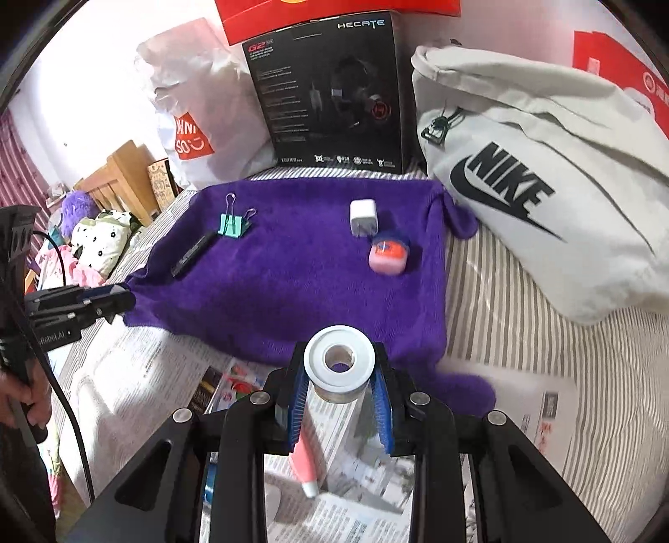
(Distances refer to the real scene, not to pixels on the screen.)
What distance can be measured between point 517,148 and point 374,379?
22.2cm

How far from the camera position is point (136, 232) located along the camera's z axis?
0.878 m

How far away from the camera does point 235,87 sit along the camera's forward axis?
27.5 centimetres

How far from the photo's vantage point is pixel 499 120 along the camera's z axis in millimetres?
178

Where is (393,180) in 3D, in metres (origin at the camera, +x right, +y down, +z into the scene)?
(0.059, -0.114, 0.263)

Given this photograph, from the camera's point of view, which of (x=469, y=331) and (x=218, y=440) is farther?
(x=469, y=331)

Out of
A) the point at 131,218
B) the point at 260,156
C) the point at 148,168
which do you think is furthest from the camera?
the point at 131,218

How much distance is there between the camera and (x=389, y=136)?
293mm

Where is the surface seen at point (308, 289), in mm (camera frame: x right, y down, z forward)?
(-29, 5, 233)

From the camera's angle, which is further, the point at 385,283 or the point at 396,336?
the point at 385,283

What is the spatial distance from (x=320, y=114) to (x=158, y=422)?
1.351 feet

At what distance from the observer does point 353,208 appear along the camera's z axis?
255 millimetres

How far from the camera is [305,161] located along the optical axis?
376mm

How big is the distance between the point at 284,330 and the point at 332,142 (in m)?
0.273

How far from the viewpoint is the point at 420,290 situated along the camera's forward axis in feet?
0.647

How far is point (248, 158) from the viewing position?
0.371 m

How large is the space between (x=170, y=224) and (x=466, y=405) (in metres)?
0.481

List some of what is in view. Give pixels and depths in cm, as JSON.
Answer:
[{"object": "grey Nike bag", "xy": [544, 175], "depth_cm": 14.4}, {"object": "white tape roll", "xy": [338, 360], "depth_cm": 10.7}]
